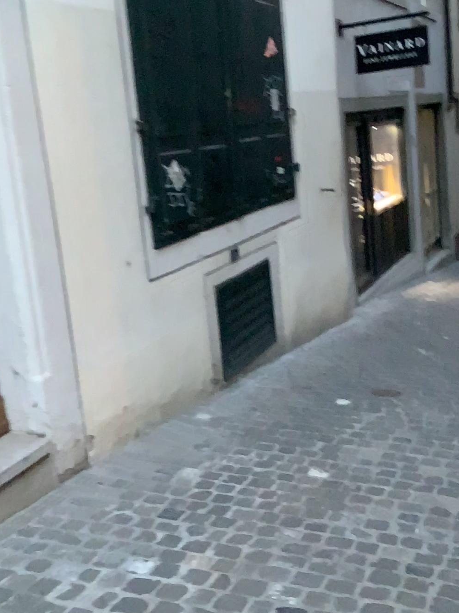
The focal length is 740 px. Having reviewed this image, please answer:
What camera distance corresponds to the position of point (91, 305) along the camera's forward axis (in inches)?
139

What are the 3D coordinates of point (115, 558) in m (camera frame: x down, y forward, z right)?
(0.88, 2.68, -0.40)

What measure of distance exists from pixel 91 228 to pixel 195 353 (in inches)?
49.0

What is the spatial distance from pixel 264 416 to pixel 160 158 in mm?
1533

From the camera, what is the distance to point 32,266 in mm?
3165

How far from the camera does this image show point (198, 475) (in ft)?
11.0

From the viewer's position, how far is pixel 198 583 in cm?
249

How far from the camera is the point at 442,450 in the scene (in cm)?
359

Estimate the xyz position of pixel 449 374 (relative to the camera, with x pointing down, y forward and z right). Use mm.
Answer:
(438, 4830, 1419)

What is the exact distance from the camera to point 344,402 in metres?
4.37

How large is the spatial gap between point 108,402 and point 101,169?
1.13 m

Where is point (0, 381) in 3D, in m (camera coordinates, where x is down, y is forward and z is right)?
(0.32, 3.26, -0.99)

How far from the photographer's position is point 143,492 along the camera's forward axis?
3200 millimetres

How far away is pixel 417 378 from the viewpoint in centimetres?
479

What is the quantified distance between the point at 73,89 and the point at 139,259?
3.19ft

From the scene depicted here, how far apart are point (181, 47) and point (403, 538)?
2879 millimetres

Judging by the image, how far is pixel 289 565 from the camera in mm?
2573
